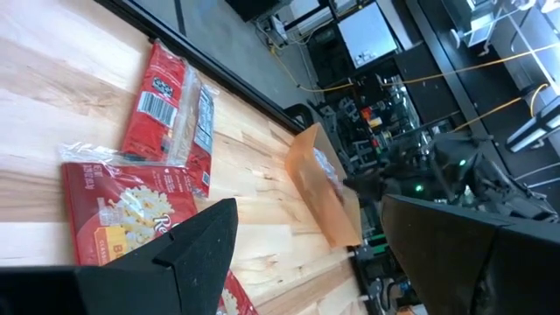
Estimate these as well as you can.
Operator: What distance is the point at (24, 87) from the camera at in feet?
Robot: 0.6 ft
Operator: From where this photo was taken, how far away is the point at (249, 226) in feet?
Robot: 1.2 ft
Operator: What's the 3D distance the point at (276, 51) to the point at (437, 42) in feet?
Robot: 6.5 ft
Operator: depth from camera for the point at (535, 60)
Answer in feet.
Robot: 10.0 ft
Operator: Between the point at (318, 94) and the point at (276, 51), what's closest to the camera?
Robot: the point at (276, 51)
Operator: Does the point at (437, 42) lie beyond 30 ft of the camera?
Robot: no
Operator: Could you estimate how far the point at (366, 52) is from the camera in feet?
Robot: 11.2 ft
